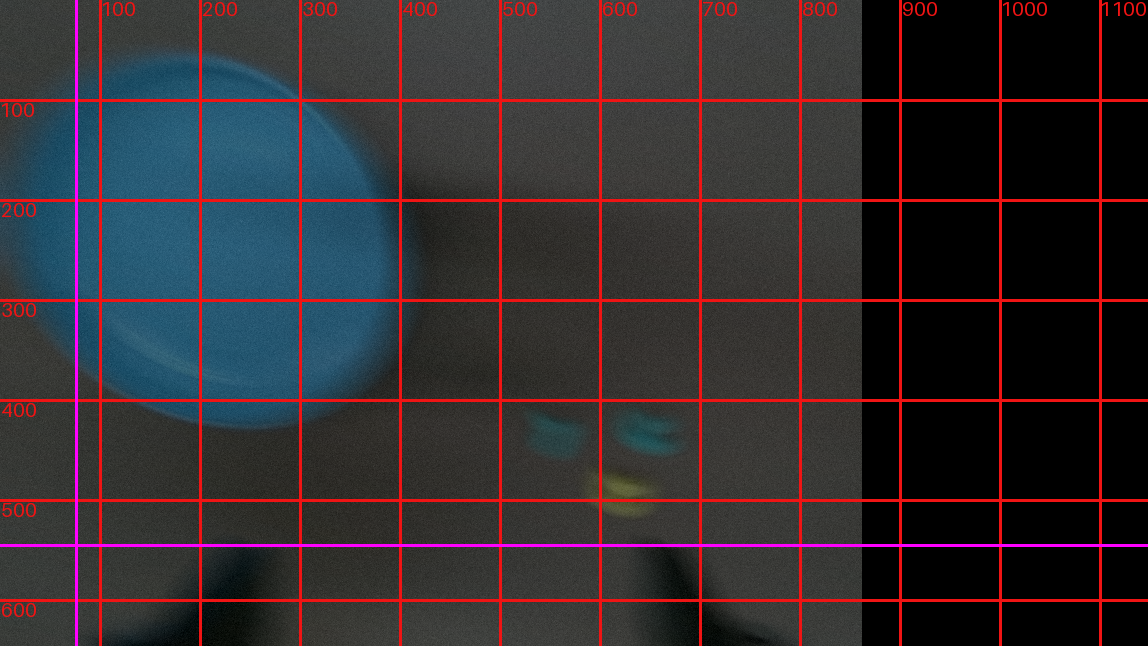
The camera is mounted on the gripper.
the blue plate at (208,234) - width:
19.8 cm
